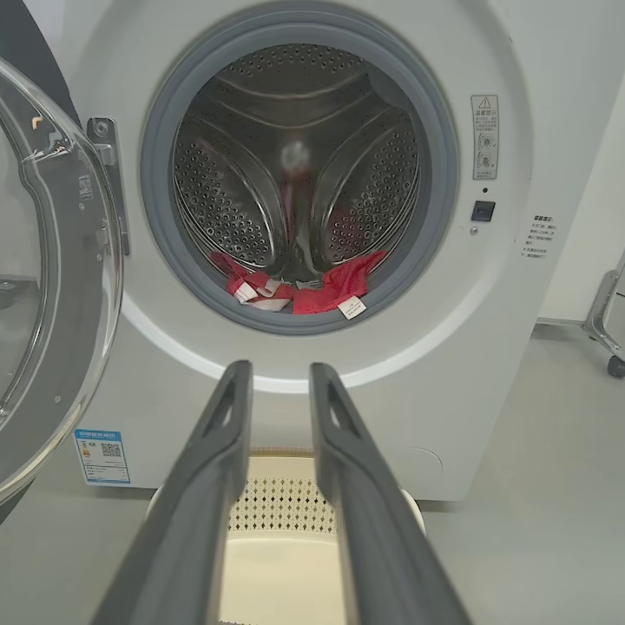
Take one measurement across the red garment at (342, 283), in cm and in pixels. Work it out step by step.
Actual size: about 10.9 cm
Edge pixels: (294, 308), (372, 269)
Apparent size = sqrt((372 - 294)^2 + (308 - 269)^2) = 87 px
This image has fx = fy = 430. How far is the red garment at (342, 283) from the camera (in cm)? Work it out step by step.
Distance = focal length * actual size / apparent size = 430 * 10.9 / 87 = 53.9 cm
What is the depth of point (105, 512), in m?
0.622
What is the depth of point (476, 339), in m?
0.528
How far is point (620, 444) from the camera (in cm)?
87.9
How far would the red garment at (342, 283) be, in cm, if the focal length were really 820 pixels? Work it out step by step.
Distance = focal length * actual size / apparent size = 820 * 10.9 / 87 = 102.7 cm
